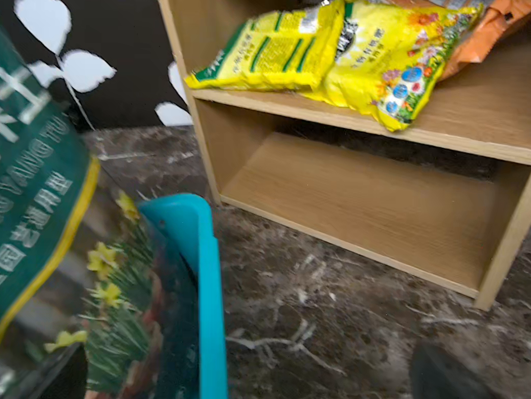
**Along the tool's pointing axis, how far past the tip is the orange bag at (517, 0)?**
roughly 20.3 cm

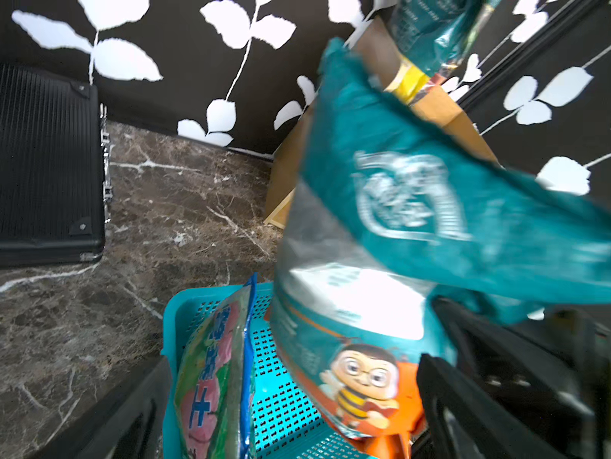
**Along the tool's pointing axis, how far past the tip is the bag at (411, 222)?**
roughly 5.8 cm

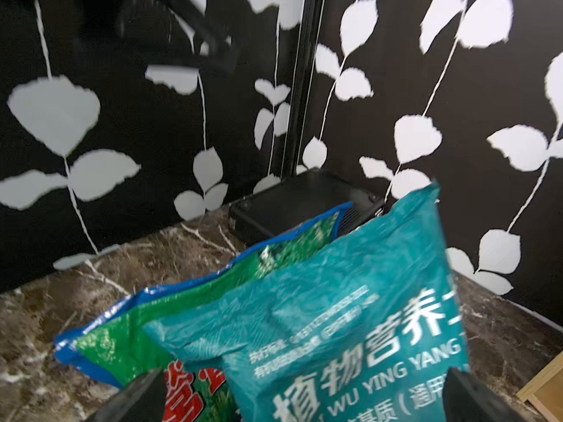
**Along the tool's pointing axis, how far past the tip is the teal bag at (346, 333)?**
roughly 5.0 cm

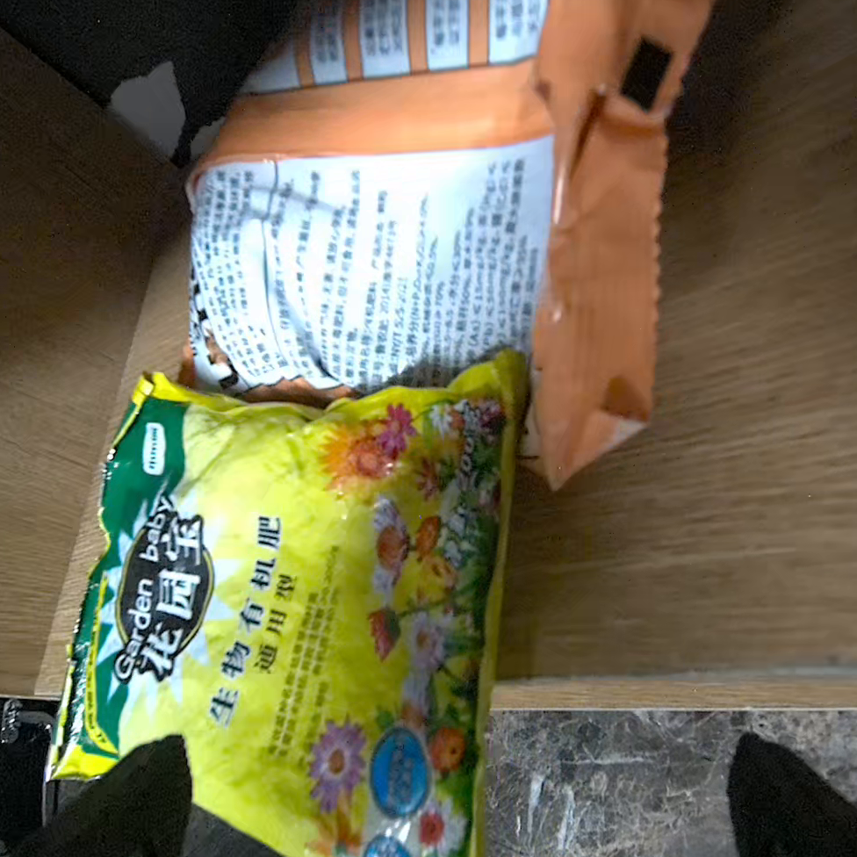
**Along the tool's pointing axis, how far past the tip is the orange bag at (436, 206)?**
roughly 7.3 cm

